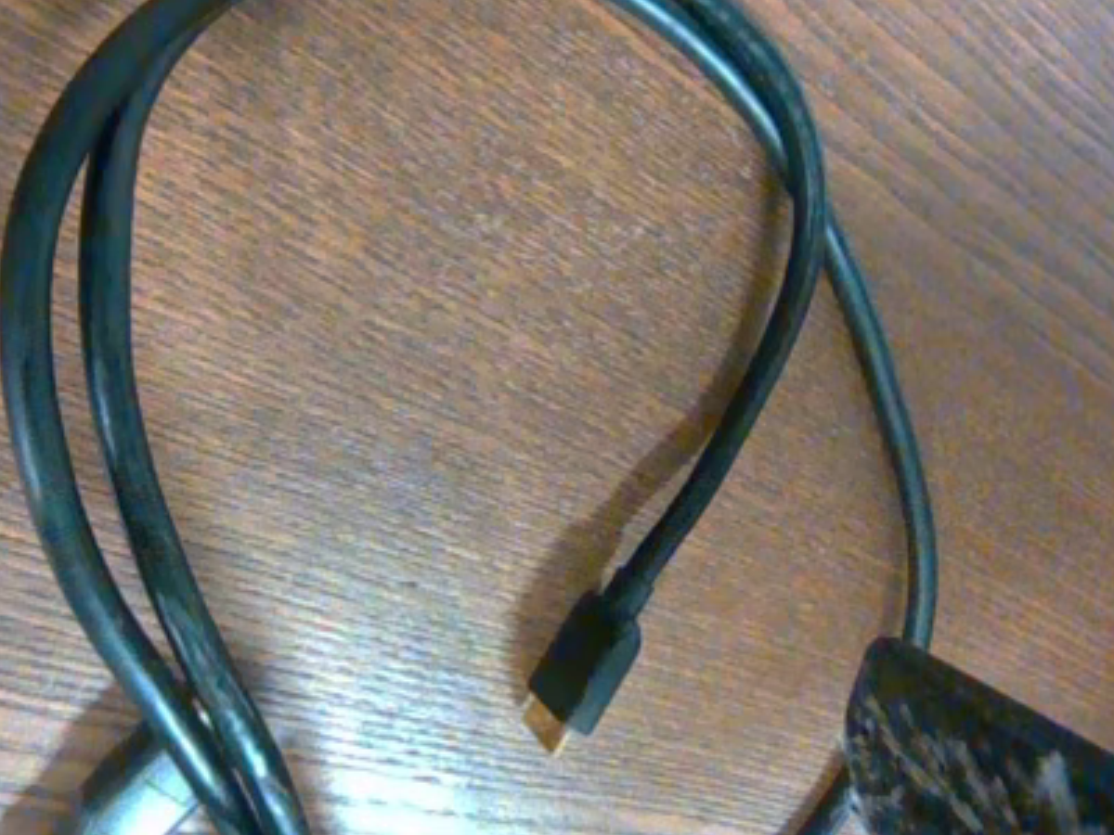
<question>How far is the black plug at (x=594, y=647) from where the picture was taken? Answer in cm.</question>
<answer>Around 16.5 centimetres.</answer>
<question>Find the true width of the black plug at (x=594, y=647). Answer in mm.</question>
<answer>14 millimetres wide.</answer>
